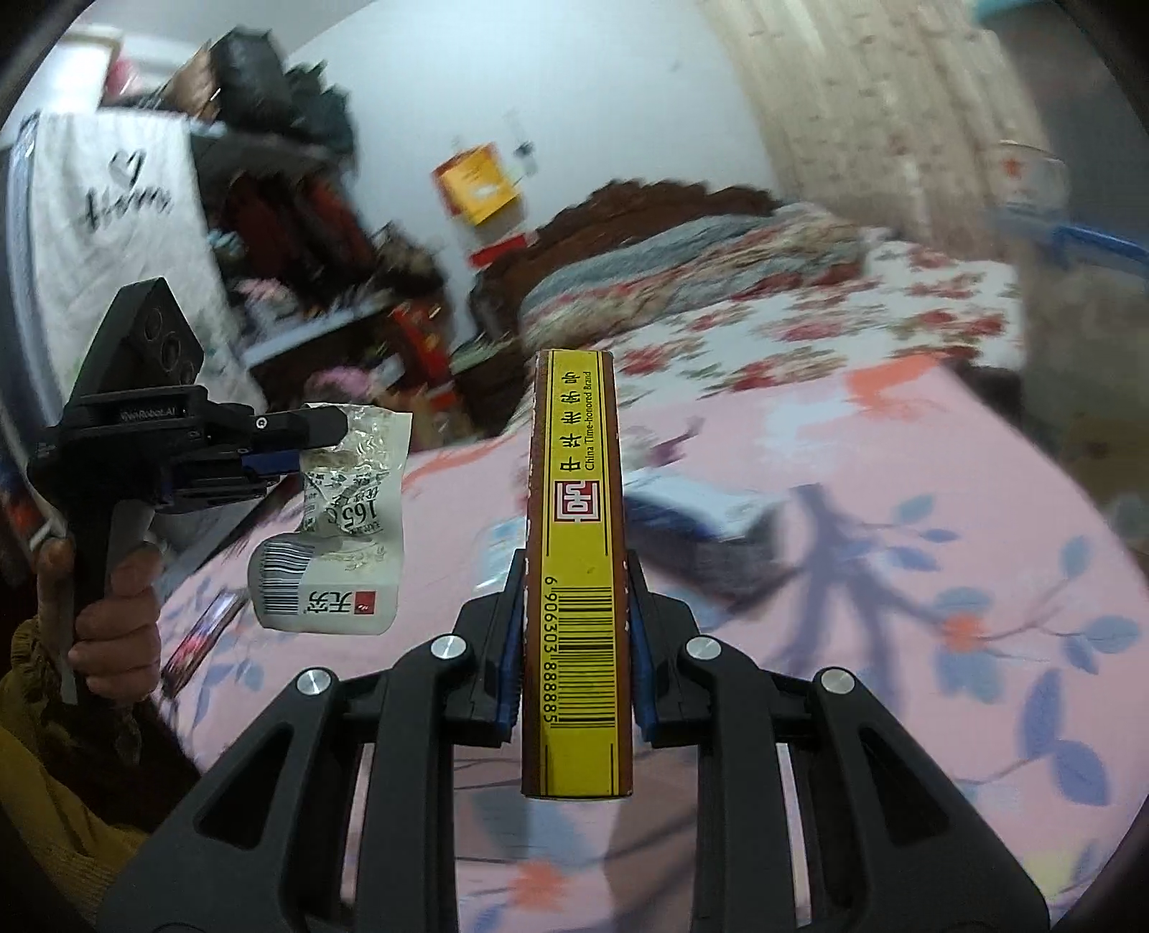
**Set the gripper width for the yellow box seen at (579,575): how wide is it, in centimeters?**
2.3

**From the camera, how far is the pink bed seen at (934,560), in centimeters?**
18.8

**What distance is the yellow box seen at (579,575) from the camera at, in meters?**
0.098

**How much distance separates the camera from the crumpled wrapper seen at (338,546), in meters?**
0.160

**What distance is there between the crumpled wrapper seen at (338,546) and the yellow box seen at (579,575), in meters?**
0.115

